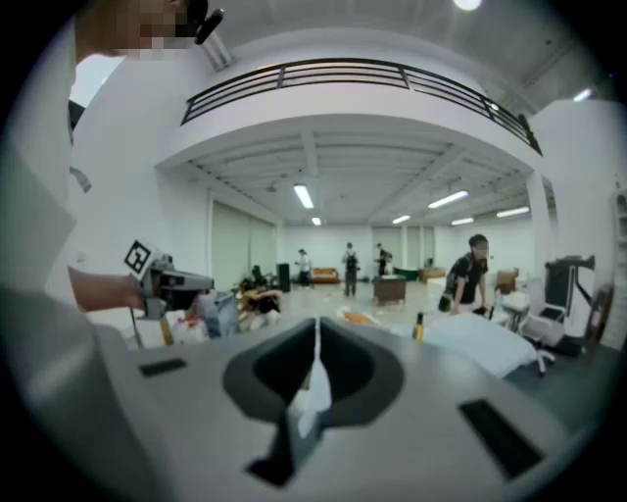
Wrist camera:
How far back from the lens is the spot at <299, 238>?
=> It's roughly 22.5 feet from the lens.
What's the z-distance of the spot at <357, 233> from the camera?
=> The spot at <357, 233> sits about 21.9 feet away.
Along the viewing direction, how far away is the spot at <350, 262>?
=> 14.5 feet or so.
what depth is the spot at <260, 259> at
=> 16.2 feet or so.
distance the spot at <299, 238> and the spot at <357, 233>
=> Straight line: 8.9 feet.
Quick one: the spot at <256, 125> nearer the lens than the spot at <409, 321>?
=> Yes.
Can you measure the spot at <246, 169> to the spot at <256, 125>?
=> I get 4.6 feet.
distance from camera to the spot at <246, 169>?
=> It's 7.4 feet away.
